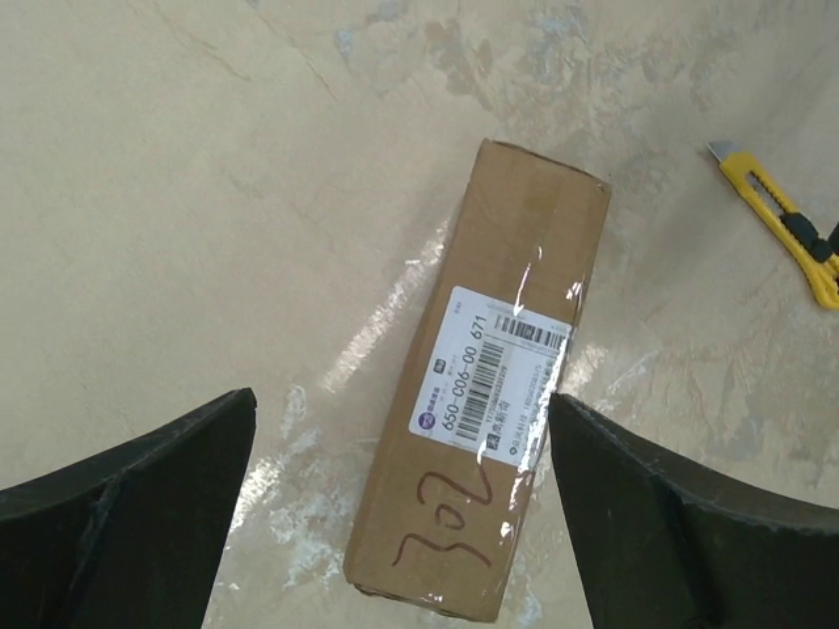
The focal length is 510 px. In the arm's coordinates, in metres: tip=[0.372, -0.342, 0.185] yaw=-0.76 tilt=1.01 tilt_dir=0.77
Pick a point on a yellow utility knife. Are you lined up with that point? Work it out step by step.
Yellow utility knife: at (814, 254)
Where the gripper would land if lowered straight down: (396, 404)
Error right in the picture ≈ 0.283 m
Error up in the picture ≈ 0.099 m
Picture right, in the arm's axes = (cos(yaw), sin(yaw)) = (cos(-0.76), sin(-0.76)) = (0.725, -0.689)
Picture up, in the arm's axes = (-sin(yaw), cos(yaw)) = (0.689, 0.725)
Move = error right * picture right + error up * picture up = 0.283 * (0.725, -0.689) + 0.099 * (0.689, 0.725) = (0.273, -0.123) m
New position = tip + move = (0.372, -0.342) + (0.273, -0.123) = (0.645, -0.465) m
Length of the move = sqrt(0.273^2 + (-0.123)^2) = 0.299 m
Lined up (within 0.02 m)? 0.299 >= 0.02, so no
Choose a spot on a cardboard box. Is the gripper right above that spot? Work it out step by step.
Cardboard box: at (450, 484)
Where the gripper would land if lowered straight down: (396, 404)
Error right in the picture ≈ 0.026 m
Error up in the picture ≈ -0.037 m
Picture right, in the arm's axes = (cos(yaw), sin(yaw)) = (cos(-0.76), sin(-0.76)) = (0.725, -0.689)
Picture up, in the arm's axes = (-sin(yaw), cos(yaw)) = (0.689, 0.725)
Move = error right * picture right + error up * picture up = 0.026 * (0.725, -0.689) + (-0.037) * (0.689, 0.725) = (-0.007, -0.045) m
New position = tip + move = (0.372, -0.342) + (-0.007, -0.045) = (0.365, -0.387) m
Length of the move = sqrt((-0.007)^2 + (-0.045)^2) = 0.046 m
Lined up (within 0.02 m)? 0.046 >= 0.02, so no
